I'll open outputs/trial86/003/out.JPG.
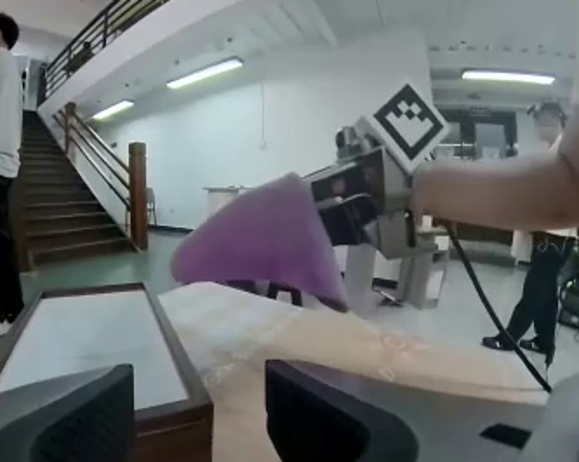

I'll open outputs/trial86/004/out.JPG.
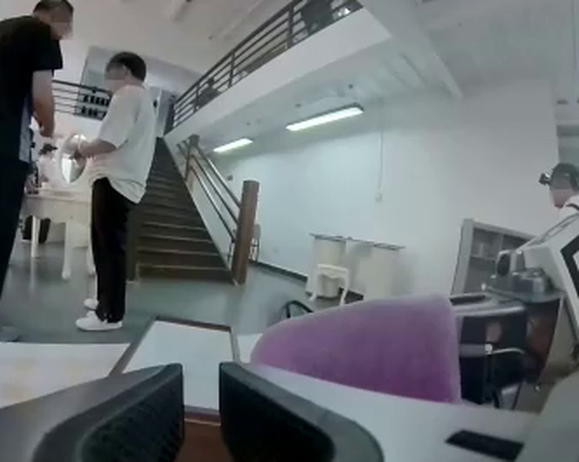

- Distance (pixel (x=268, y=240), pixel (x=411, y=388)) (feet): 15
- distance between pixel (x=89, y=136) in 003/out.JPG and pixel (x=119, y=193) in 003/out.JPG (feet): 4
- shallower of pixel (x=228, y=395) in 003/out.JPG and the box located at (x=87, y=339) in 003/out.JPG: box located at (x=87, y=339) in 003/out.JPG
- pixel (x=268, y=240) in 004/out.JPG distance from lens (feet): 15
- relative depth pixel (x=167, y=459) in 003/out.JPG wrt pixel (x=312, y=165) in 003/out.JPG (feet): -10
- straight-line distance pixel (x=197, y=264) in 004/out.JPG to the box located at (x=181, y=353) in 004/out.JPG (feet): 10
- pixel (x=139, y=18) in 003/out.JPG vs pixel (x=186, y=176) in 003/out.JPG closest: pixel (x=139, y=18) in 003/out.JPG
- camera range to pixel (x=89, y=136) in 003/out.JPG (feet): 10
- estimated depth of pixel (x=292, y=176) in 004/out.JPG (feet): 14
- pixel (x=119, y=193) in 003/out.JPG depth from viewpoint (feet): 9
